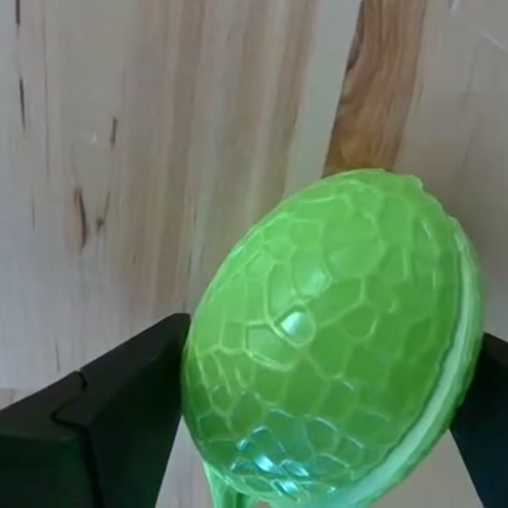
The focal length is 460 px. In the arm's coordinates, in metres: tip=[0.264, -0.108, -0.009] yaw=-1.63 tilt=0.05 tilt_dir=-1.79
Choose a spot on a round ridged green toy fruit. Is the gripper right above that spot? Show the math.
Round ridged green toy fruit: pixel (335, 340)
Going straight down, the gripper lands at: (319, 337)
Gap right in the picture ≈ -0.003 m
Gap up in the picture ≈ 0.020 m
Picture right, in the arm's axes = (cos(yaw), sin(yaw)) = (cos(-1.63), sin(-1.63)) = (-0.059, -0.998)
Picture up, in the arm's axes = (-sin(yaw), cos(yaw)) = (0.998, -0.059)
Move = gap right × picture right + gap up × picture up = -0.003 × (-0.059, -0.998) + 0.020 × (0.998, -0.059) = (0.020, 0.002) m
Target = tip + move = (0.264, -0.108) + (0.020, 0.002) = (0.284, -0.106) m
Length of the move = √(0.020² + 0.002²) = 0.02010 m
Lined up (within 0.02 m)? 0.02010 ≥ 0.02, so no
